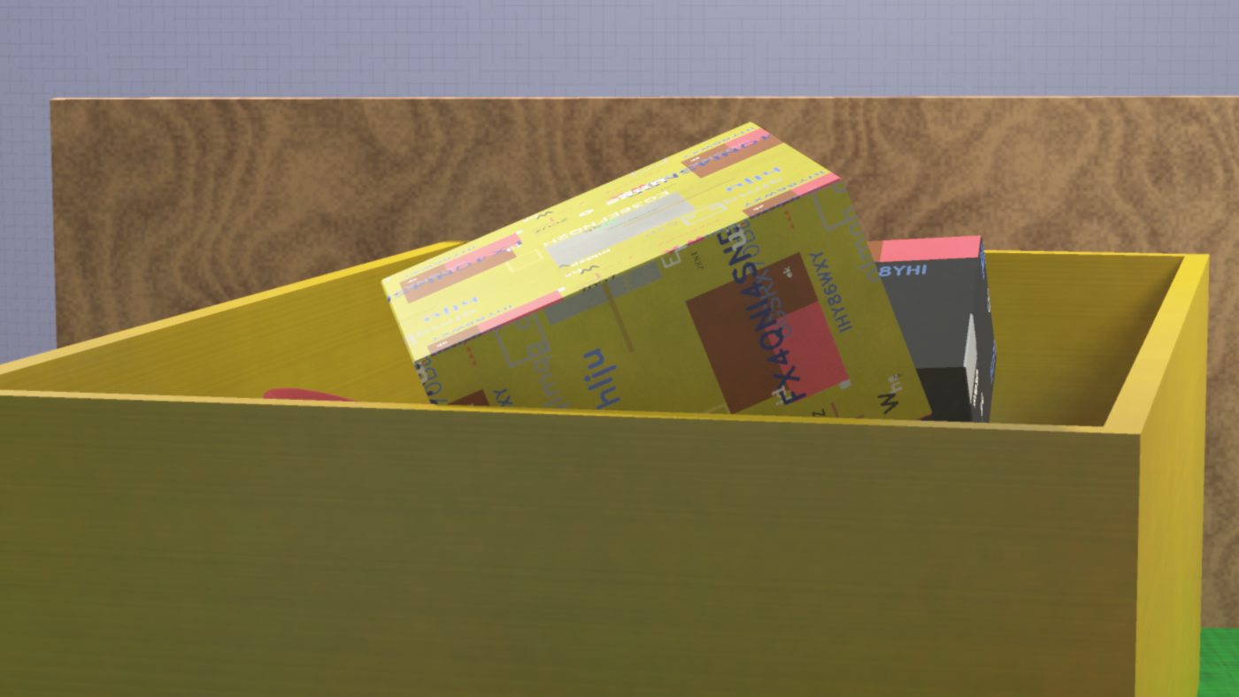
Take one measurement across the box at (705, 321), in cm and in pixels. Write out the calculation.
Actual span ≈ 13.2 cm
Endpoints: (495, 406), (870, 256)
Span in the image = √((870 − 495)² + (406 − 256)²) = 404 px
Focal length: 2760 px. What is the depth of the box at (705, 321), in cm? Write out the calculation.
Distance = focal length × actual span ÷ span in the image = 2760 × 13.2 ÷ 404 = 90.2 cm
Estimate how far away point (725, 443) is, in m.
0.841
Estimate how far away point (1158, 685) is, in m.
0.965
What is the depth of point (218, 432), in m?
0.881
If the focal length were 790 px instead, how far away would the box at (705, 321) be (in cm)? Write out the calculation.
Distance = focal length × actual span ÷ span in the image = 790 × 13.2 ÷ 404 = 25.8 cm
